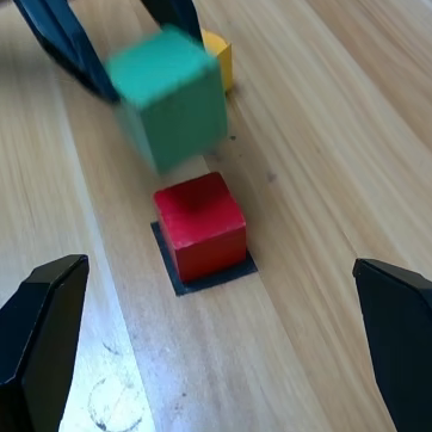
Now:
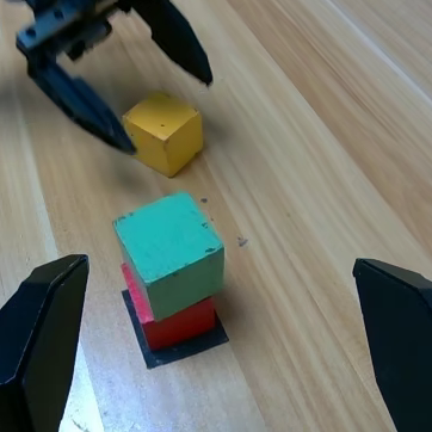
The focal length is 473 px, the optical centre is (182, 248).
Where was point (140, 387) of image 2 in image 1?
[169, 313]
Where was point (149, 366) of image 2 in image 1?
[178, 294]
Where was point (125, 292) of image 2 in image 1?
[155, 225]
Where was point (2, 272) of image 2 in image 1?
[32, 205]
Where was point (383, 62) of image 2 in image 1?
[419, 1]
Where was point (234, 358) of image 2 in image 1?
[263, 287]
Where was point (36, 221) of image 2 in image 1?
[64, 157]
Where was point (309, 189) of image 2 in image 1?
[340, 126]
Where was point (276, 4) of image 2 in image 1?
out of view
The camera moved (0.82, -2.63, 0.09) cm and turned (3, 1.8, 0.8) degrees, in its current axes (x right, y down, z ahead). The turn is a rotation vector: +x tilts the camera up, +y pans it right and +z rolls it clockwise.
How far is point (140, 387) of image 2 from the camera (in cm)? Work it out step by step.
Match in image 1: (169, 313)
Lens distortion: small
Corrected for the turn = (169, 313) rotated by (-3, -1.8, -0.8) degrees = (155, 339)
Disparity in y = 339 - 387 = -48 px
Pixels from centre = 339 - 248 = 91 px
Depth = (focal length * move down - pixels from centre * move ahead) / disparity = (473 * (-2.63) - 91 * 0.09) / (-48) = (-1243.99 - 8.19) / (-48) = -1252.18 / (-48) = 26.1 cm
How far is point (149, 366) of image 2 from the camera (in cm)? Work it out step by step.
Match in image 1: (178, 294)
Lens distortion: small
Corrected for the turn = (178, 294) rotated by (-3, -1.8, -0.8) degrees = (164, 319)
Disparity in y = 319 - 366 = -47 px
Pixels from centre = 319 - 248 = 71 px
Depth = (focal length * move down - pixels from centre * move ahead) / disparity = (473 * (-2.63) - 71 * 0.09) / (-47) = (-1243.99 - 6.39) / (-47) = -1250.38 / (-47) = 26.6 cm
